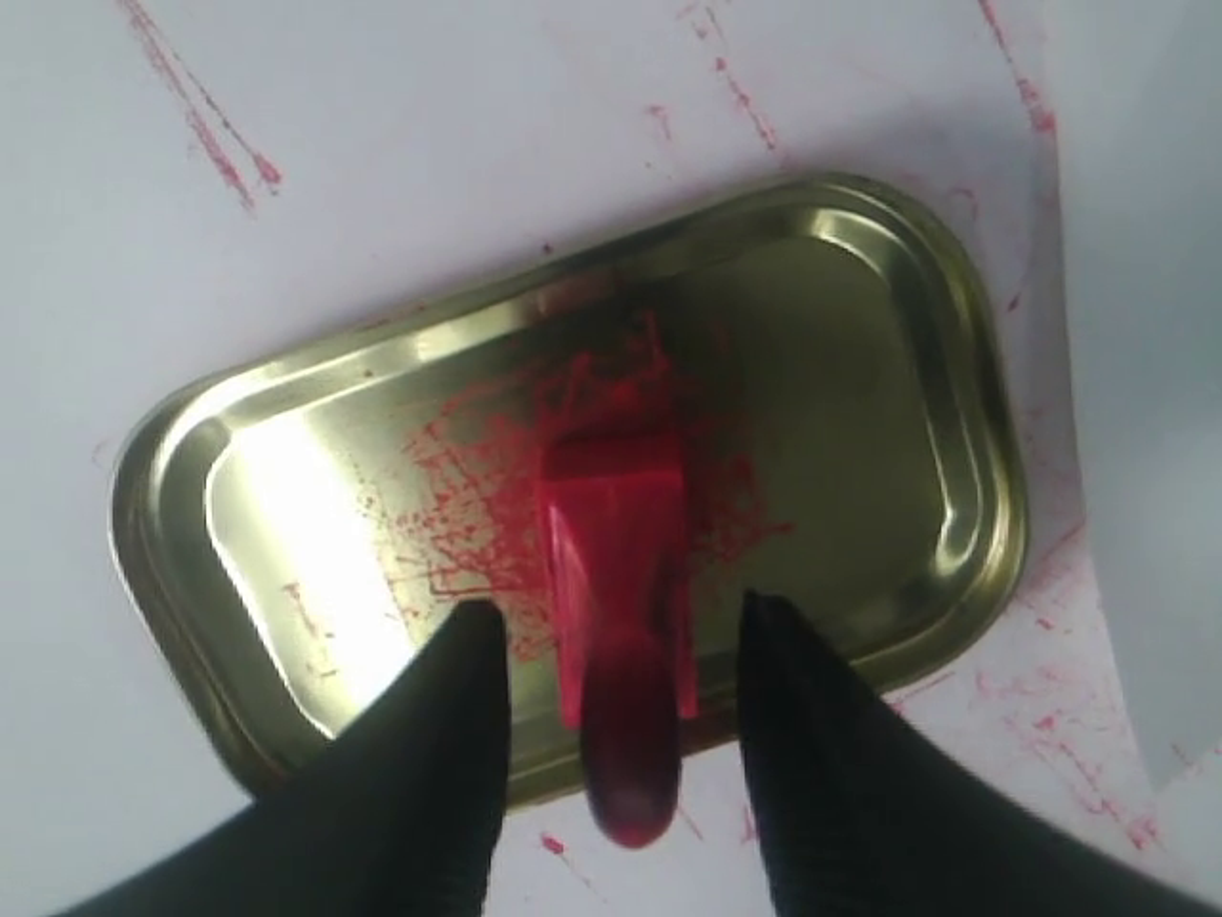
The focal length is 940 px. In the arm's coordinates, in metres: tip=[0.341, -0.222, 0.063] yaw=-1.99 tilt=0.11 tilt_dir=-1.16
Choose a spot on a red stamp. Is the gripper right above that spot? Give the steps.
Red stamp: at (611, 516)
Spot straight below the gripper: (622, 666)
Gap right in the picture ≈ 0.000 m
Gap up in the picture ≈ 0.014 m
Picture right, in the arm's axes = (cos(yaw), sin(yaw)) = (cos(-1.99), sin(-1.99)) = (-0.407, -0.913)
Picture up, in the arm's axes = (-sin(yaw), cos(yaw)) = (0.913, -0.407)
Move = gap right · picture right + gap up · picture up = 0.000 · (-0.407, -0.913) + 0.014 · (0.913, -0.407) = (0.013, -0.006) m
New position = tip + move = (0.341, -0.222) + (0.013, -0.006) = (0.354, -0.228) m
Length of the move = √(0.013² + (-0.006)²) = 0.014 m
Lined up (within 0.02 m)? 0.014 < 0.02, so yes
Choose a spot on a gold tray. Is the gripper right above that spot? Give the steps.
Gold tray: at (860, 383)
Spot straight below the gripper: (622, 666)
Gap right in the picture ≈ 0.041 m
Gap up in the picture ≈ 0.028 m
Picture right, in the arm's axes = (cos(yaw), sin(yaw)) = (cos(-1.99), sin(-1.99)) = (-0.407, -0.913)
Picture up, in the arm's axes = (-sin(yaw), cos(yaw)) = (0.913, -0.407)
Move = gap right · picture right + gap up · picture up = 0.041 · (-0.407, -0.913) + 0.028 · (0.913, -0.407) = (0.009, -0.049) m
New position = tip + move = (0.341, -0.222) + (0.009, -0.049) = (0.350, -0.271) m
Length of the move = √(0.009² + (-0.049)²) = 0.050 m
Lined up (within 0.02 m)? 0.050 ≥ 0.02, so no
